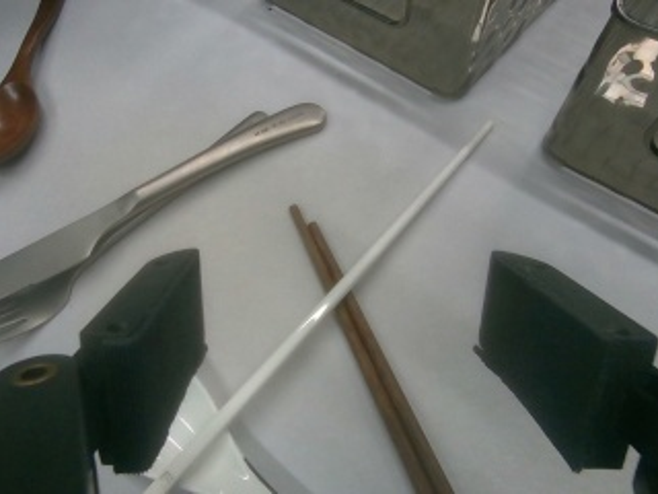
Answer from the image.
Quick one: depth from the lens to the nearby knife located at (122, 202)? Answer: Looks like 8.3 in.
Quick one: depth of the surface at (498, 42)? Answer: Looks like 9.0 in.
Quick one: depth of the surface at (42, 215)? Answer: Looks like 9.0 in.
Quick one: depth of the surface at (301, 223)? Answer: Looks like 8.4 in.
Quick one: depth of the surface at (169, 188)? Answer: Looks like 8.5 in.
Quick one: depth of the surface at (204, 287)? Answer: Looks like 8.1 in.
